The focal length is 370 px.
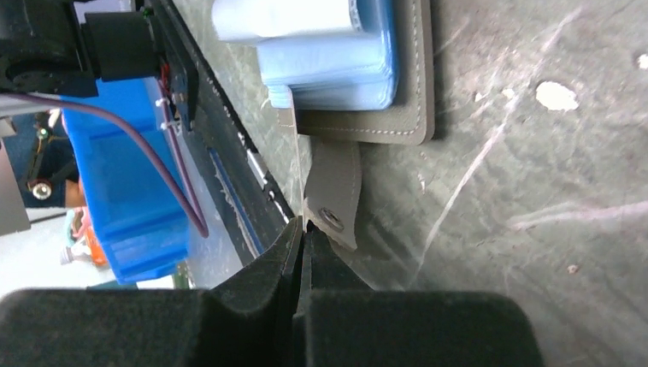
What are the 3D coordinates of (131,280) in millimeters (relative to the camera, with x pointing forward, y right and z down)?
(591, -310, 155)

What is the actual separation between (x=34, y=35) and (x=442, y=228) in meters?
0.333

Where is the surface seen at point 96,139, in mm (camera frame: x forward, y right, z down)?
(487, -304, -58)

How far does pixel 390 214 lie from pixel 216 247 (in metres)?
0.312

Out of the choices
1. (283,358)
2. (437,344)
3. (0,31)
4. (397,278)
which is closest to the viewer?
(437,344)

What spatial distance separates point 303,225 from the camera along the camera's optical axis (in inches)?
5.28

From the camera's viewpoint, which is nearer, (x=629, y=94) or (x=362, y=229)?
(x=629, y=94)

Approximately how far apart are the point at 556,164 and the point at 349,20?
2.41 inches

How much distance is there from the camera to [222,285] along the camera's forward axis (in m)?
0.083

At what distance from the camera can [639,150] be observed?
6.7cm

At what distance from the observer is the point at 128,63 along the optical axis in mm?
340

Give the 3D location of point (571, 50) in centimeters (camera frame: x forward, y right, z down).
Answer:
(7.2, 4.8, -2.6)

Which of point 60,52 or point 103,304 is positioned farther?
point 60,52

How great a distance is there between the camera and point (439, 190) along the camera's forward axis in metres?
0.111

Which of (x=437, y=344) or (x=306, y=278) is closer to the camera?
(x=437, y=344)

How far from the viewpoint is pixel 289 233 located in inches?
4.79

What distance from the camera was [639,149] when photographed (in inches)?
2.63

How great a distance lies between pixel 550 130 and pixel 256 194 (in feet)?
0.652

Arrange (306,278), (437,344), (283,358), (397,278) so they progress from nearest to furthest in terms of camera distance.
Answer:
(437,344) → (283,358) → (306,278) → (397,278)

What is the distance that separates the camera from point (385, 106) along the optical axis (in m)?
0.109

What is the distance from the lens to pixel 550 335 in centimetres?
9.1
